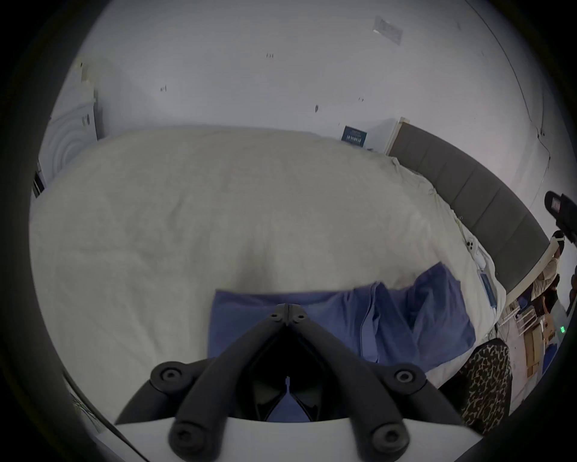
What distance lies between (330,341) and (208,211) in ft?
0.893

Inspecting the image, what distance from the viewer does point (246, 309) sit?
0.162 meters

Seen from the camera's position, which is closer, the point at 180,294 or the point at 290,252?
the point at 180,294

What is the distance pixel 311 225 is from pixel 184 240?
8.41 inches

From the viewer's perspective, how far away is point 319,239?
0.283 metres

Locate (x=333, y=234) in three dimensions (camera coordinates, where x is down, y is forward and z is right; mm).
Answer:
(6, 300, 79)

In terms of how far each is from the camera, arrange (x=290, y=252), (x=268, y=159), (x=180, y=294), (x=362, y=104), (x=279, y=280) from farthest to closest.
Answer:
(x=362, y=104)
(x=268, y=159)
(x=290, y=252)
(x=279, y=280)
(x=180, y=294)

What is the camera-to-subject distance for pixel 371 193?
18.16 inches

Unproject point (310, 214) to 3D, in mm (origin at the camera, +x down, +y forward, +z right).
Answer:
(-34, 326, 41)

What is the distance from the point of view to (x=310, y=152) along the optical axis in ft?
1.979

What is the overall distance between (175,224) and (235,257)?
0.121 m

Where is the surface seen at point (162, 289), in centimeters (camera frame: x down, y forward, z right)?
(7.1, 16.3, -15.5)

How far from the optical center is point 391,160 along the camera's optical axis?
86.7 cm

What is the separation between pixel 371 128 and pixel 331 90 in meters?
0.387

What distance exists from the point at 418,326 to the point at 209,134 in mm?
849

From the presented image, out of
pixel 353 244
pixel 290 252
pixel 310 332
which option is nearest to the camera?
pixel 310 332

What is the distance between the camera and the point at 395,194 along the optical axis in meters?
0.505

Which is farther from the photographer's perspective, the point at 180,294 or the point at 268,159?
the point at 268,159

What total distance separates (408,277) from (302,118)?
3.367 feet

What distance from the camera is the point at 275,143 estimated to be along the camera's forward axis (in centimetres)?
61.3

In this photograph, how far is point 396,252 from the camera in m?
0.306

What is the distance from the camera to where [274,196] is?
339 mm

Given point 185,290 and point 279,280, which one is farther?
point 279,280
